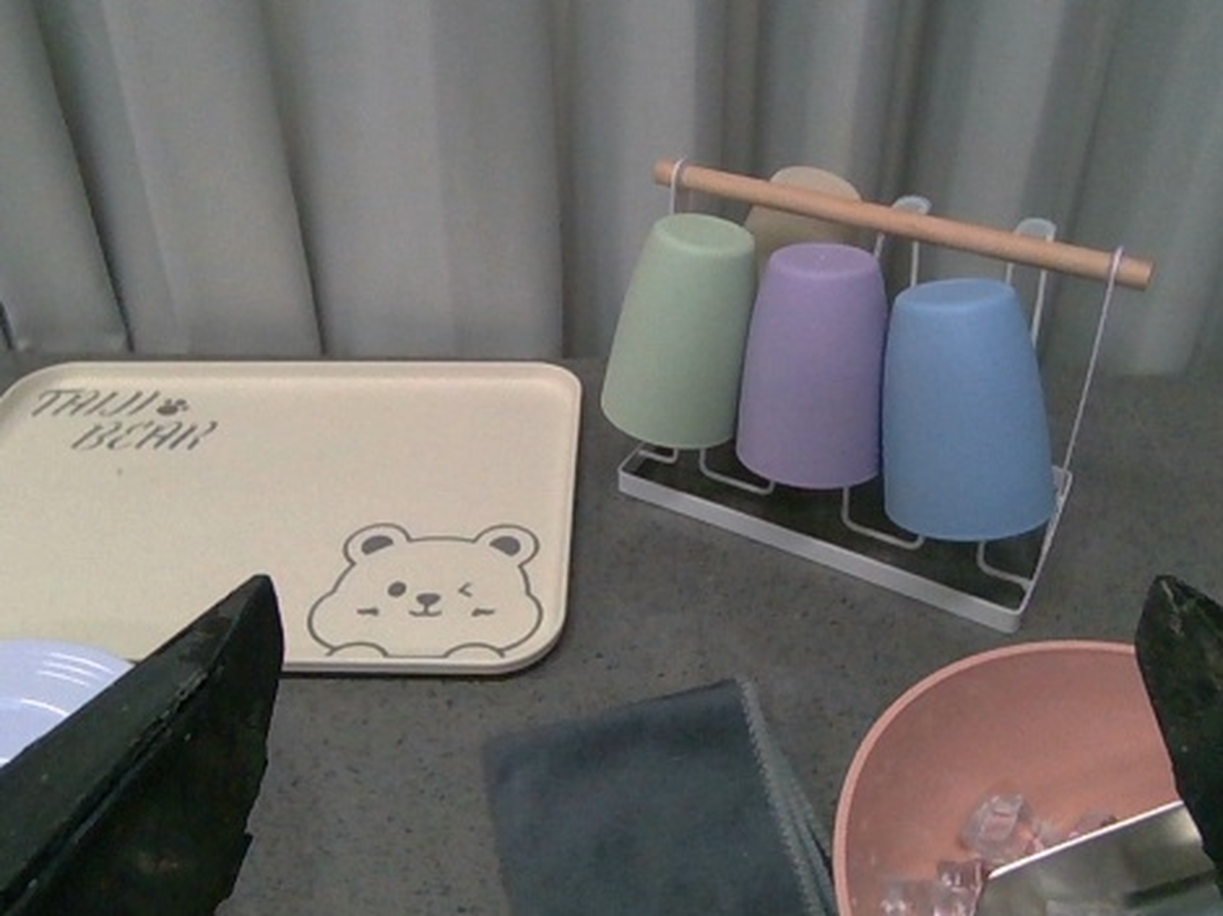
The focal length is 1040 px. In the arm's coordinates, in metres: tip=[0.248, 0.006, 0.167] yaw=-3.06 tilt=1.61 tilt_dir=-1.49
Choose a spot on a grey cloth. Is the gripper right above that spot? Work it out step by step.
Grey cloth: at (659, 826)
Spot straight below the gripper: below the picture
Gap right in the picture ≈ 0.005 m
Gap up in the picture ≈ 0.198 m
Picture right, in the arm's axes = (cos(yaw), sin(yaw)) = (cos(-3.06), sin(-3.06)) = (-0.997, -0.082)
Picture up, in the arm's axes = (-sin(yaw), cos(yaw)) = (0.082, -0.997)
Move = gap right × picture right + gap up × picture up = 0.005 × (-0.997, -0.082) + 0.198 × (0.082, -0.997) = (0.011, -0.198) m
Goal = tip + move = (0.248, 0.006) + (0.011, -0.198) = (0.259, -0.192) m
Length of the move = √(0.011² + (-0.198)²) = 0.198 m
Lined up (within 0.02 m)? 0.198 ≥ 0.02, so no
